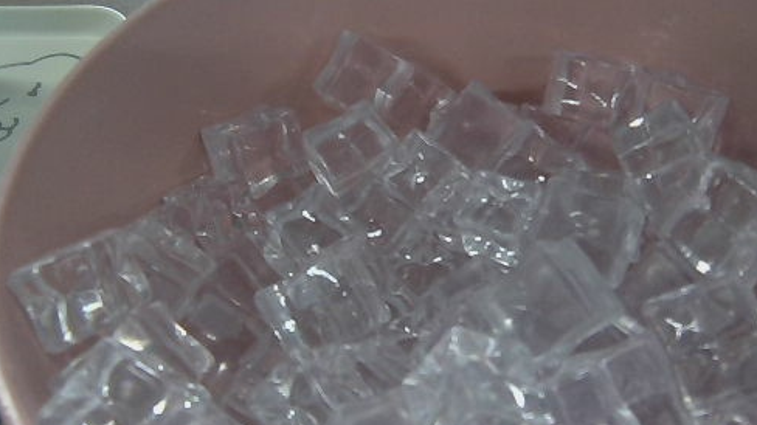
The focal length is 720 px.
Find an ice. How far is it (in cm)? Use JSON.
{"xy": [346, 146], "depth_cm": 21.4}
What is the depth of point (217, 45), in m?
0.214
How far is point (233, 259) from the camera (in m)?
0.196
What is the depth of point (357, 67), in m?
0.238
